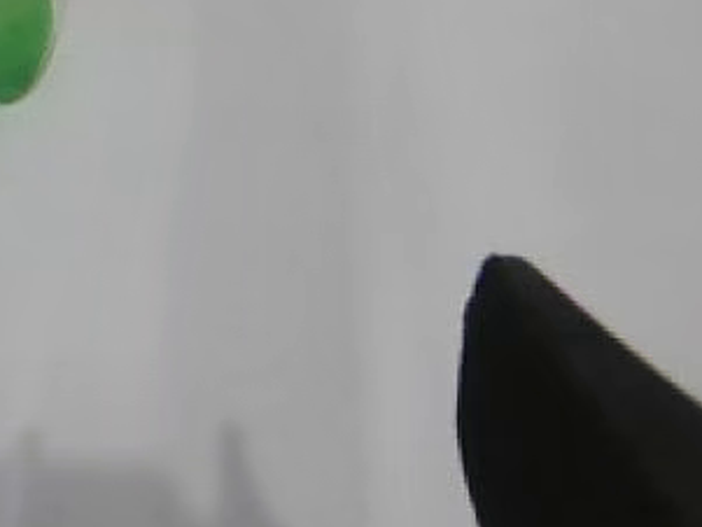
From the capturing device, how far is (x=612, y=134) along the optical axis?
1.411 feet

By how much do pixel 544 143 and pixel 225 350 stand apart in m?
0.143

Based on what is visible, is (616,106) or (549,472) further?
(616,106)

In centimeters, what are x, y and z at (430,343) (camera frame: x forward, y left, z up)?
(37.8, -2.5, -2.5)

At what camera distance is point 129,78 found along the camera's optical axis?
41.8 cm

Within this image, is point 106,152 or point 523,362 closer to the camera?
point 523,362

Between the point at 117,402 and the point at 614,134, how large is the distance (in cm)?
20.5

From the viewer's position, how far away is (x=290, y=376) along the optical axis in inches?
14.43

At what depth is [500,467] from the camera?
118 millimetres

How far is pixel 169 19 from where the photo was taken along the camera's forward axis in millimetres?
435

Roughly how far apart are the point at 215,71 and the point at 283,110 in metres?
0.031

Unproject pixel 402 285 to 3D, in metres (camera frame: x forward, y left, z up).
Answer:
(0.388, -0.017, -0.007)

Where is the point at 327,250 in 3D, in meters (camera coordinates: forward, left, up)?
(0.391, 0.008, 0.004)

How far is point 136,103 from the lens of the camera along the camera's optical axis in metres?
0.412

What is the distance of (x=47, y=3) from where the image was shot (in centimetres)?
39.0

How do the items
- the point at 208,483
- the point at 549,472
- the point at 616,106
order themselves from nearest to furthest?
the point at 549,472 → the point at 208,483 → the point at 616,106

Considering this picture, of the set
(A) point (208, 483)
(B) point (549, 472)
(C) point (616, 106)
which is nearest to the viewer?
(B) point (549, 472)

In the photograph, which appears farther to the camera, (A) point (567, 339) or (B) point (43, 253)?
(B) point (43, 253)

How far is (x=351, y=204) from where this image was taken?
1.316 feet

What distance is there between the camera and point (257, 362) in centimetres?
36.7

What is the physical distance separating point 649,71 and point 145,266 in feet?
0.684

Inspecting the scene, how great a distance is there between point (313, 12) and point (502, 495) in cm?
35.0

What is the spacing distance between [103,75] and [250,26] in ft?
0.202
